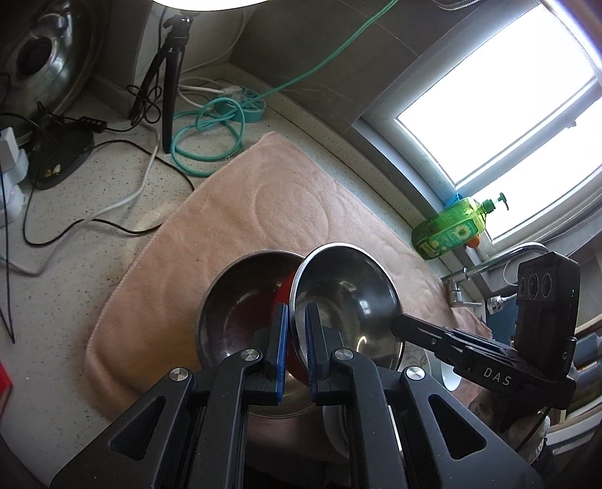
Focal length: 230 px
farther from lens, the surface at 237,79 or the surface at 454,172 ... the surface at 454,172
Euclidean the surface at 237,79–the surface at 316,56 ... 18.6 centimetres
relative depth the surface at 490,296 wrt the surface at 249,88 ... 18.0 centimetres
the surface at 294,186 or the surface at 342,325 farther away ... the surface at 294,186
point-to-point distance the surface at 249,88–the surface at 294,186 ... 30.6 centimetres
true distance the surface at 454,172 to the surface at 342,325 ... 61.5 centimetres
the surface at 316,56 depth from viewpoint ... 35.3 centimetres
